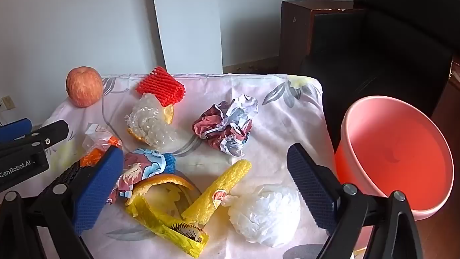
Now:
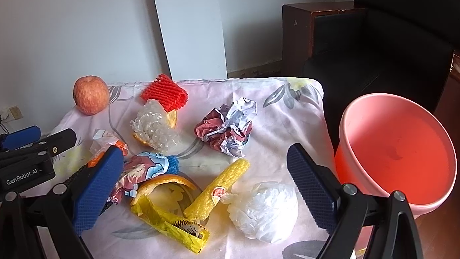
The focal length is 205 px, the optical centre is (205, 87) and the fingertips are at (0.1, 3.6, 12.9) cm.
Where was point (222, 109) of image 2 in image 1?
[221, 106]
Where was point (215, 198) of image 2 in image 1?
[216, 201]
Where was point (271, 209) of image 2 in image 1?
[275, 214]
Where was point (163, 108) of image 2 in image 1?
[159, 102]
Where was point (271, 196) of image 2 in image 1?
[275, 200]
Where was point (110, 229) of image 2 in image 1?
[104, 230]
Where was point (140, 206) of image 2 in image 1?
[135, 207]
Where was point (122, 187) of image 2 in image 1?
[117, 188]
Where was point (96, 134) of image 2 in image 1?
[88, 128]
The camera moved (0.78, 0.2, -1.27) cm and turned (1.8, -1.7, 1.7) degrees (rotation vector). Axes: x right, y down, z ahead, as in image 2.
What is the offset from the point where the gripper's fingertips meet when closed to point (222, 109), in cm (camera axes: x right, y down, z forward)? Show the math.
Same point in image 1: (221, 106)
Lens distortion: small
With the camera's turn undone = (221, 106) rotated by (-1.8, 1.7, -1.7) degrees = (228, 112)
Shift in x = 228 − 222 = 6 px, too small to triangulate
Estimated depth ≈ 28.7 cm
Right of the camera = (x − centre x) × depth ÷ focal length = (222 − 205) × 28.7 ÷ 205 = 2.4 cm
Down from the camera = (y − centre y) × depth ÷ focal length = (109 − 87) × 28.7 ÷ 205 = 3.1 cm
Offset = (right, down, depth) − fingertips = (2.4, 3.1, 28.7) − (0.1, 3.6, 12.9) = (2.3, -0.5, 15.8) cm
Between the fingers? no
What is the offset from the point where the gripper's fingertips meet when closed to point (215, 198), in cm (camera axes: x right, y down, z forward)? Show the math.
Same point in image 1: (216, 201)
Lens distortion: significant, but it mostly cancels in the depth
With the camera's turn undone = (216, 201) rotated by (-1.8, 1.7, -1.7) degrees = (226, 209)
Shift in x = 226 − 215 = 11 px
Pixels from centre = 226 − 205 = 21 px
Depth = (focal length × move right − pixels from centre × move ahead) ÷ shift = (205 × 0.78 − 21 × (-1.27)) ÷ 11 = (159.9 − (-26.67)) ÷ 11 = 186.57 ÷ 11 = 17.0 cm
Right of the camera ≈ 1.0 cm
Down from the camera ≈ 10.2 cm
Offset = (right, down, depth) − fingertips = (1.0, 10.2, 17.0) − (0.1, 3.6, 12.9) = (0.9, 6.6, 4.1) cm
Between the fingers? no
